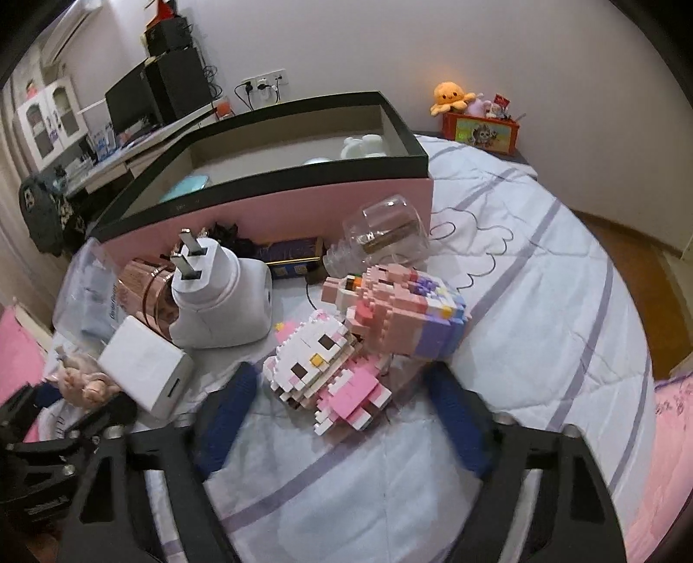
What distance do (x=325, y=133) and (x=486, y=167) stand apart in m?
0.21

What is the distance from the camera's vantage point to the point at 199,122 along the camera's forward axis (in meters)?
0.94

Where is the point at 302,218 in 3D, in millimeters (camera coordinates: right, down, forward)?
(-23, -46, 153)

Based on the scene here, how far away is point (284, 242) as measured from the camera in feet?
0.54

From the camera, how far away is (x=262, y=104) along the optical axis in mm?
1081

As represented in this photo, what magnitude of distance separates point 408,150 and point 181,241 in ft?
0.56

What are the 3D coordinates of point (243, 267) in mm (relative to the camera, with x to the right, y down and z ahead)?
(-48, -14, 125)

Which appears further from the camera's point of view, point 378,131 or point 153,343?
point 378,131

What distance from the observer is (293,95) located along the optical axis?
1.04 meters

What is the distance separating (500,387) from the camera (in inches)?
3.98

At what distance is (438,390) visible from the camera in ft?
0.31

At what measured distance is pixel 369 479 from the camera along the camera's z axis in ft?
0.29

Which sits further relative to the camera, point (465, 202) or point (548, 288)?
point (465, 202)

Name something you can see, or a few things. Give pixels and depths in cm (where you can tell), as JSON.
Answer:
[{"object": "glass jar", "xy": [386, 234]}, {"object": "white-and-pink brick-built cat", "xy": [325, 373], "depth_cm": 10.2}]

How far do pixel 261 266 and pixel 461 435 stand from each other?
12.3 cm

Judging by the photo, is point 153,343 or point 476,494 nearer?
point 476,494

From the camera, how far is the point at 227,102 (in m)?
1.03

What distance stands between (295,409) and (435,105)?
1.26 metres
